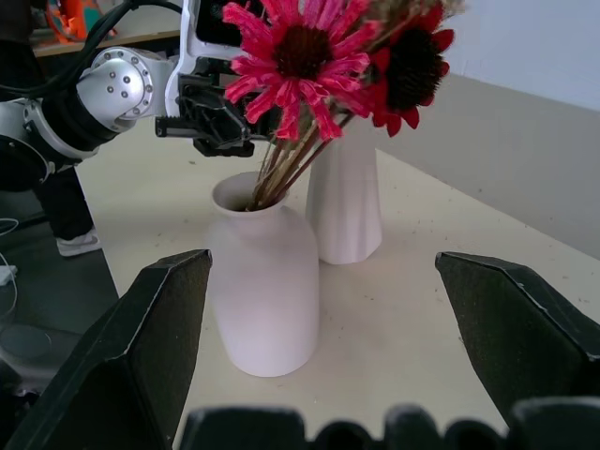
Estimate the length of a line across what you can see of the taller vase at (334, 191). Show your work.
True span ≈ 6.4 cm
Opposite edges: (308, 193), (378, 188)
Apparent span = √((378 − 308)² + (193 − 188)²) = 70 px
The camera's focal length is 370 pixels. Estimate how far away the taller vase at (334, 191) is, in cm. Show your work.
Depth = focal length × true span / apparent span = 370 × 6.4 / 70 = 33.8 cm
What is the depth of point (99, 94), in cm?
29.1
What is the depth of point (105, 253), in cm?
38.4
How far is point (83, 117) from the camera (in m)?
0.303
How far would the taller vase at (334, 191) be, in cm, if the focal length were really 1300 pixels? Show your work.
Depth = focal length × true span / apparent span = 1300 × 6.4 / 70 = 118.9 cm
